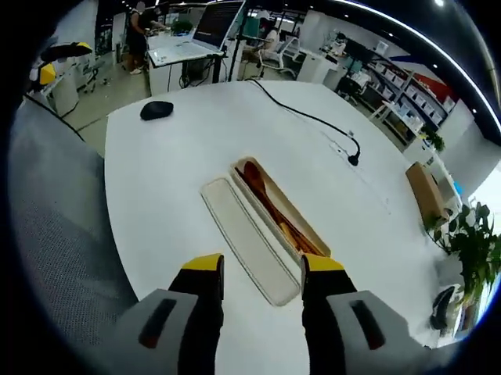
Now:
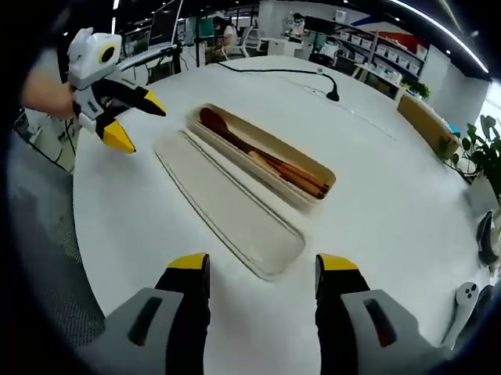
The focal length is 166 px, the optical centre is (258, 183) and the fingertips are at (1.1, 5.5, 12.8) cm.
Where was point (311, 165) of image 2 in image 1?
[318, 241]
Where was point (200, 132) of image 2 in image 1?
[243, 188]
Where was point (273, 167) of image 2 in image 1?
[293, 237]
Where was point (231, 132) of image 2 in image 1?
[268, 197]
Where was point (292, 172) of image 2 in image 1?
[304, 243]
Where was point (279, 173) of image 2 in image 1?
[296, 242]
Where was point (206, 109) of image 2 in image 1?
[250, 164]
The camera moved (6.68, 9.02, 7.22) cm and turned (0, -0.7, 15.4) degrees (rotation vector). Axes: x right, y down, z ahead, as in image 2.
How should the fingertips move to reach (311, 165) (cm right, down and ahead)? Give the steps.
Match in image 1: (318, 241)
Lens distortion: too large to triangulate
Depth: about 18.2 cm
Right of the camera: about 6.0 cm
Down from the camera: about -2.0 cm
From the fingertips = (right, down, depth) - fingertips = (6.0, -2.0, 18.2) - (1.1, 5.5, 12.8) = (4.9, -7.5, 5.4) cm
Between the fingers? no
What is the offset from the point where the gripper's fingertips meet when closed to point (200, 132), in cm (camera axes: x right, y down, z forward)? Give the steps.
Match in image 1: (243, 188)
Lens distortion: small
Corrected for the turn = (243, 188) rotated by (0, 0.7, -15.4) degrees = (247, 192)
Parallax in y = 192 - 132 = 60 px
Pixels from centre = 192 - 183 = 9 px
Depth = (focal length * move down - pixels from centre * move ahead) / parallax = (166 * 9.02 - 9 * 7.22) / 60 = (1497.32 - 64.98) / 60 = 1432.34 / 60 = 23.9 cm
Right of the camera: about -9.0 cm
Down from the camera: about -7.9 cm
From the fingertips = (right, down, depth) - fingertips = (-9.0, -7.9, 23.9) - (1.1, 5.5, 12.8) = (-10.1, -13.4, 11.1) cm
Between the fingers? no
